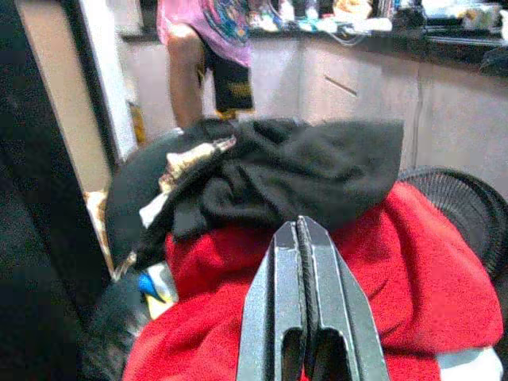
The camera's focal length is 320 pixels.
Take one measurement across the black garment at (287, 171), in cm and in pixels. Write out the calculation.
Real span ≈ 15.8 cm
Edges: (170, 195), (400, 149)
Span in pixels = √((400 − 170)² + (195 − 149)²) = 235 px
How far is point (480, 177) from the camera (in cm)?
68.9
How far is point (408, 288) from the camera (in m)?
0.185
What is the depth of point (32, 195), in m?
0.291
